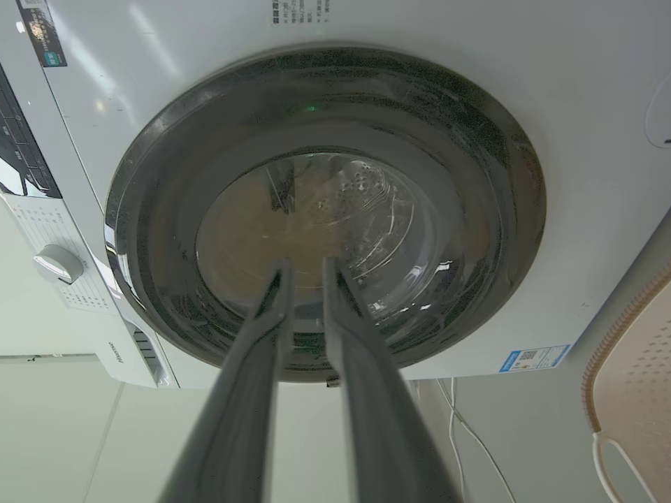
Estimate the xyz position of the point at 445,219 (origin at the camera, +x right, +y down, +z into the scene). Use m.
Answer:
(0.123, -0.036, 0.406)

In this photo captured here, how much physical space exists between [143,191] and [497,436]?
1001mm

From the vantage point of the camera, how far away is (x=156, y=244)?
367mm

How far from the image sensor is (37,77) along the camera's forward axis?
0.302 metres

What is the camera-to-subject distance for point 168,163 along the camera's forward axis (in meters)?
0.315

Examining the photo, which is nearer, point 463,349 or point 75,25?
point 75,25

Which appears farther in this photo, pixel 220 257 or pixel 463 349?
pixel 463 349

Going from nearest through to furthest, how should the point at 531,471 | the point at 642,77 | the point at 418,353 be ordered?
1. the point at 642,77
2. the point at 418,353
3. the point at 531,471

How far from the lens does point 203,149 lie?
1.023 feet

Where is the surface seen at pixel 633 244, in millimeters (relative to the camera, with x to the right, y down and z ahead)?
(416, -10, 513)

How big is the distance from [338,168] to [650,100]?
339 millimetres

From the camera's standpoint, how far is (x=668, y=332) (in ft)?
1.321

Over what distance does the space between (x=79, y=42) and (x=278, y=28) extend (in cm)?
17.1

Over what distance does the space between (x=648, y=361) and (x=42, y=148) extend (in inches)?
29.05

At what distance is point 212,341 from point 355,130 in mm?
348

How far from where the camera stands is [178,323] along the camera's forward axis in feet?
1.458

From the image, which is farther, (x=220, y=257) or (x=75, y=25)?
(x=220, y=257)

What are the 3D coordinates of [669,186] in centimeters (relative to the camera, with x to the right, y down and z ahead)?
(42.2, -8.3, 46.0)

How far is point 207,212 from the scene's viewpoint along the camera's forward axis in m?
0.369

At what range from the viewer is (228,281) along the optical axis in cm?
46.1

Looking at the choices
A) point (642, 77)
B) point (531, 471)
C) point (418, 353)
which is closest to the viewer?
point (642, 77)

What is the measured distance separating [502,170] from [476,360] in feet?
1.245

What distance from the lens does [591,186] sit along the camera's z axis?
0.439 meters
